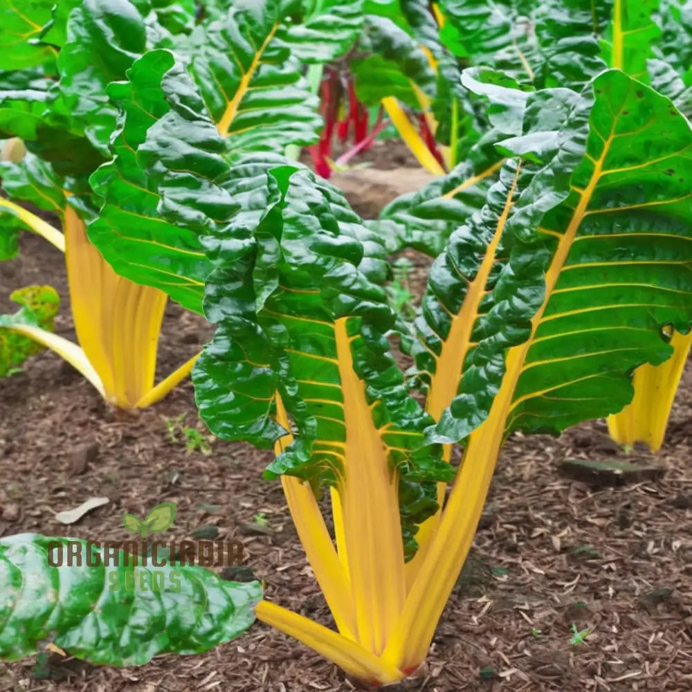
Which one's longer overall, the yellow midrib at (x=471, y=481) or the small weed seedling at (x=188, y=435)?
The yellow midrib.
Give me the direct distance from the small weed seedling at (x=188, y=435) to the small stone in soil at (x=609, y=471). Give it in inches. Roughly is fine. Say it as you would aloud.
Fourteen inches.
Can you measure the yellow midrib at (x=471, y=481) to the green crinkled leaf at (x=297, y=335) in inches? Roughly is fine. Say it as you would aloud.
Five inches.
Camera distance of the green crinkled leaf at (x=297, y=335) in inches? Roughly is fine. Say it as you would aloud.
Thirty-two inches.
Length of the small stone in soil at (x=609, y=471) in inches? Roughly is fine. Say it as you would aloud.
Three inches.
